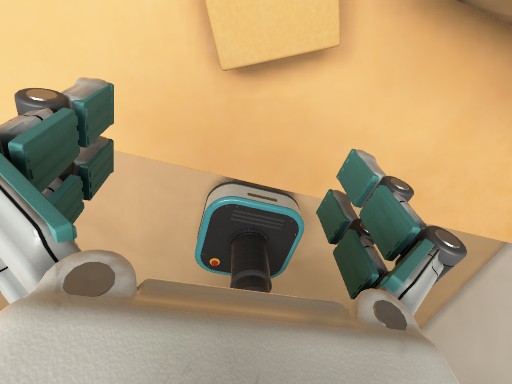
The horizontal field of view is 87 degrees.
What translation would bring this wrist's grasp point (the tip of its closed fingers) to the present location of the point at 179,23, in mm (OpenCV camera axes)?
(-76, -178, 168)

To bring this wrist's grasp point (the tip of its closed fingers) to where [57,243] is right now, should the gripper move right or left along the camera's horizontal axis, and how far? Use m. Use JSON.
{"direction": "left", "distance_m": 0.029}

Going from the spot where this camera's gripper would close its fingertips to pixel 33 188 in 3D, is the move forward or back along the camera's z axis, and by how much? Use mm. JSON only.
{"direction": "back", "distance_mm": 86}

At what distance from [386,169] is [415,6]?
8.55 inches

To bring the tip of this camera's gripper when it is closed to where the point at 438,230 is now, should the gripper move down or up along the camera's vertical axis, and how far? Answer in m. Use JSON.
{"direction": "down", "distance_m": 0.032}

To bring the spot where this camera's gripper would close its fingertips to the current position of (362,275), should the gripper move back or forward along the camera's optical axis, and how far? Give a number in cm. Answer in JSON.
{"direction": "back", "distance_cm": 2.8}

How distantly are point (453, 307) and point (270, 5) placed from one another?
2348 mm

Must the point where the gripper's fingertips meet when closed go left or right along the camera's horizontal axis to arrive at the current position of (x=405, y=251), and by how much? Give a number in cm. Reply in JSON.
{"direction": "right", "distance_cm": 7.1}

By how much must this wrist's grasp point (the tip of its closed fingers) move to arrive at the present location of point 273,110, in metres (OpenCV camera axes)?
(0.037, -0.095, 0.227)

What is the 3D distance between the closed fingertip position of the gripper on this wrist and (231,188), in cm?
106.4

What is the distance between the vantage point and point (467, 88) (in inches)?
14.79

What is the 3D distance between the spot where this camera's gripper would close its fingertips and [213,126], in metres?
0.25

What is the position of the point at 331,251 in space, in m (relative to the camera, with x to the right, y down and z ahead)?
(0.448, 0.353, 1.608)

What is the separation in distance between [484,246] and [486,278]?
0.24 metres

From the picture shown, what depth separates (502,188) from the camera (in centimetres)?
47.0

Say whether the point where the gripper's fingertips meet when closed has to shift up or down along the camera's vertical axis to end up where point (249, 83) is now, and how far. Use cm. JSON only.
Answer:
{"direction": "up", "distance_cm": 12.4}

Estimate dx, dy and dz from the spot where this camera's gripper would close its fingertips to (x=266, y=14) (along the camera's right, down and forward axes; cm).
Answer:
(2.3, -15.6, 11.8)

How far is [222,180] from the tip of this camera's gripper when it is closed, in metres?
1.18

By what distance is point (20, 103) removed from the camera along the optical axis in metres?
0.09

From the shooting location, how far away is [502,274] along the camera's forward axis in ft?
5.42
